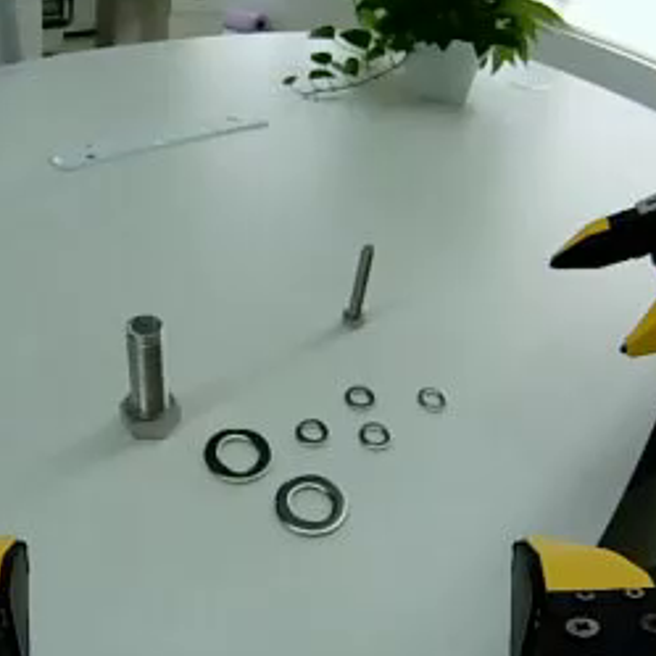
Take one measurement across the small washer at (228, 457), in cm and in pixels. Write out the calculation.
Physical size ~ 3.5 cm
Endpoints: (204, 457), (270, 457)
Size in the image = 270 - 204 = 66 px
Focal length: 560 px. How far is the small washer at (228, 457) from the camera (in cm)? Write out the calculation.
Depth = focal length * physical size / size in the image = 560 * 3.5 / 66 = 29.7 cm
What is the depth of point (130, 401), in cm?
29.8
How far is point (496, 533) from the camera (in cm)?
25.8
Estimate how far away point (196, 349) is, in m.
0.36
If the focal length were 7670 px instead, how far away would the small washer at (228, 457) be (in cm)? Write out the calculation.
Depth = focal length * physical size / size in the image = 7670 * 3.5 / 66 = 406.7 cm
